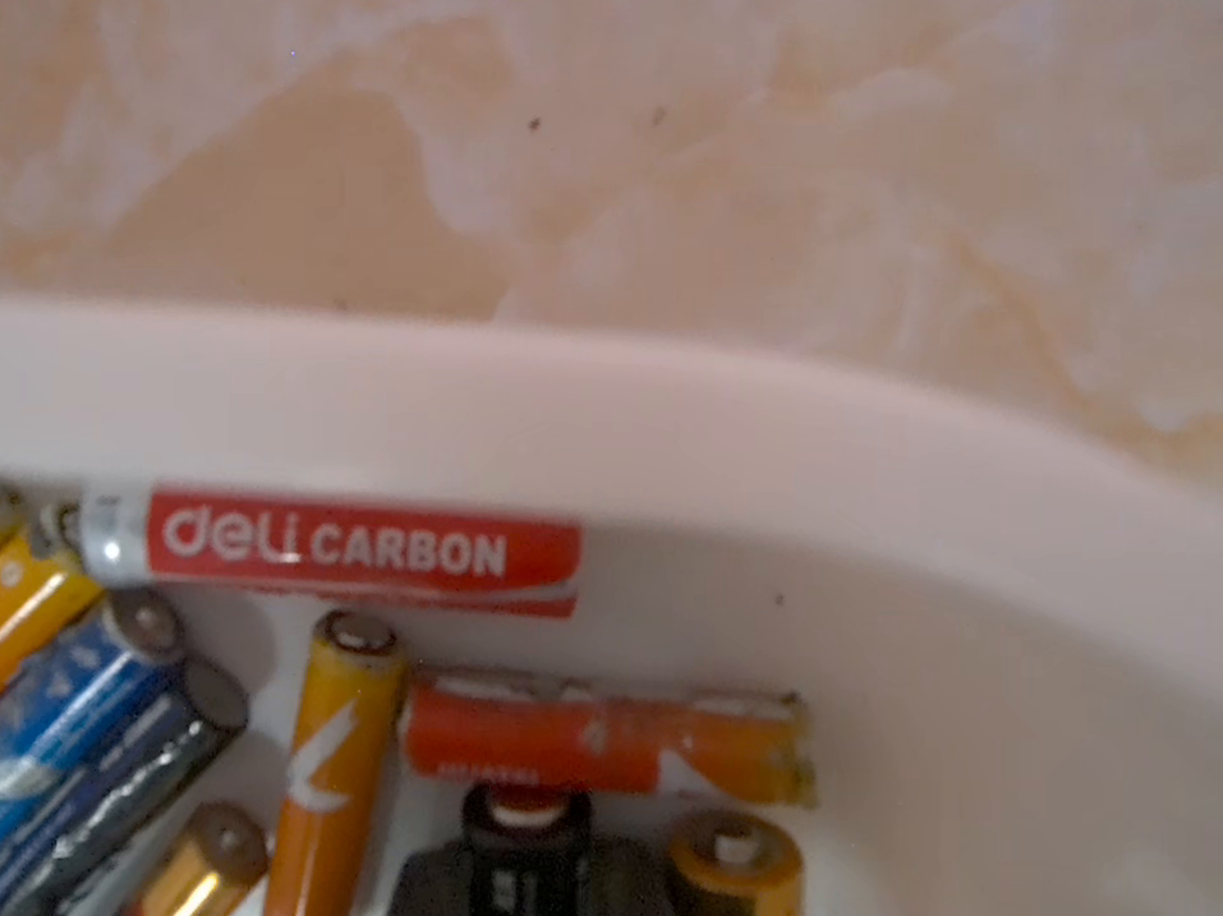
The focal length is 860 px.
How long is it, the red battery seen at [488, 726]? (in mm) Tell me briefly. Answer: Roughly 41 millimetres.
i need the depth for the orange battery seen at [28, 593]
(in mm) Tell me briefly. Answer: Looks like 88 millimetres.
From the camera, how far is the red battery seen at [488, 726]? (in mm) Tell me briefly. Answer: Roughly 88 millimetres from the viewpoint.
How far off is the orange battery seen at [28, 593] from the red battery seen at [488, 726]? (in mm) Tell me briefly. Answer: I'd say 49 millimetres.
